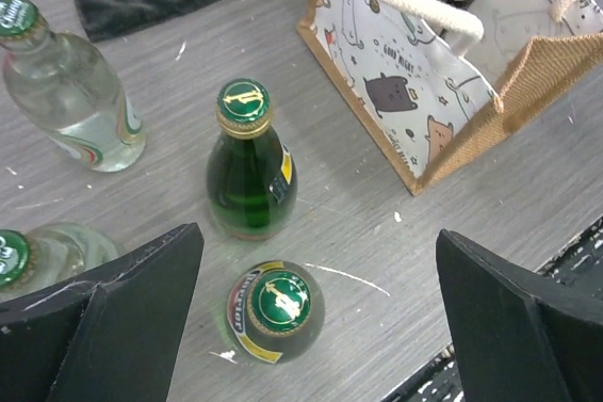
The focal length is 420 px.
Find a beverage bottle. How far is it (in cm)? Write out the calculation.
Position in the image: (62, 83)
Edges: (28, 116), (95, 48)
Size in the image = √((95 - 28)² + (116 - 48)²) = 95 px
Actual size ≈ 6.2 cm
Distance from the camera = focal length × actual size / size in the image = 420 × 6.2 / 95 = 27.4 cm
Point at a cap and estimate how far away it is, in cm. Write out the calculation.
Position in the image: (244, 105)
Edges: (243, 79), (243, 138)
Size in the image = 138 - 79 = 59 px
Actual size ≈ 2.8 cm
Distance from the camera = focal length × actual size / size in the image = 420 × 2.8 / 59 = 19.9 cm
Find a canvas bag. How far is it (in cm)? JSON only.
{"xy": [436, 105], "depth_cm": 32.1}
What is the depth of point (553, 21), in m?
0.330
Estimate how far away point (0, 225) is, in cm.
34.4
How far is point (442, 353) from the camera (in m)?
0.358
